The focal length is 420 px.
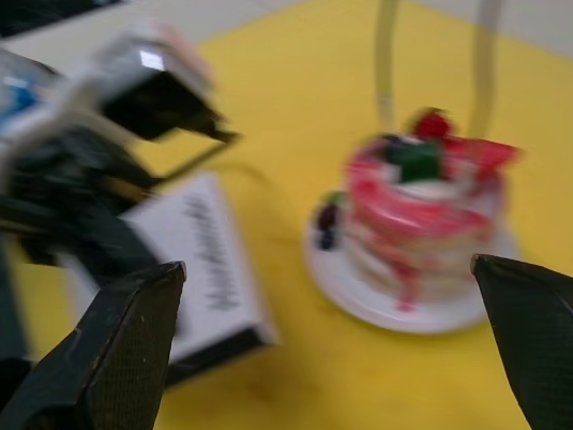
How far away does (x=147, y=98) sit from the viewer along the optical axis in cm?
20.3

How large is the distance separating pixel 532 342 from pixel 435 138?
0.14 meters

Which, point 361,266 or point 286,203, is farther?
point 286,203

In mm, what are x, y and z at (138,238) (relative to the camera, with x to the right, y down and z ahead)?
(-55, 9, 157)

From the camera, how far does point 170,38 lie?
19.7 centimetres

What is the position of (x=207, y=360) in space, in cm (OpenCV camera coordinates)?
(-2.6, 4.9, 13.9)

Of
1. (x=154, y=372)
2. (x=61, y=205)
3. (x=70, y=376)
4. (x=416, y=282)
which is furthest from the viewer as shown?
(x=416, y=282)

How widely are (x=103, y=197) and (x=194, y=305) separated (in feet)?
0.21

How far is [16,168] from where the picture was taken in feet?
0.59

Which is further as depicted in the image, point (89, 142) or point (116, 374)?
point (89, 142)

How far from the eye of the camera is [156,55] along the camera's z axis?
0.19 m

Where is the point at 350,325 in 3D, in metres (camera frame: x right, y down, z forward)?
(0.038, 0.066, 0.249)

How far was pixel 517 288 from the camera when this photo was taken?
0.270ft

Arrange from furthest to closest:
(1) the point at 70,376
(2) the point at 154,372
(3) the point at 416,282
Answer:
1. (3) the point at 416,282
2. (2) the point at 154,372
3. (1) the point at 70,376

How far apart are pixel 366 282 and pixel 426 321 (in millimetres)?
39

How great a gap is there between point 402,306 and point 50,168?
18.7 cm

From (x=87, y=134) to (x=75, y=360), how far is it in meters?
0.15

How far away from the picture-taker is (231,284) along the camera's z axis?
14.4 cm

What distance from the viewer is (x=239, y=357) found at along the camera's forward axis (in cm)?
13.9

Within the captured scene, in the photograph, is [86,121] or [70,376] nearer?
[70,376]

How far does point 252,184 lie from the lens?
340 millimetres

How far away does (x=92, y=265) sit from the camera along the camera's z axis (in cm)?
15.6

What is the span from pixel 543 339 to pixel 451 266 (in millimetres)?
142
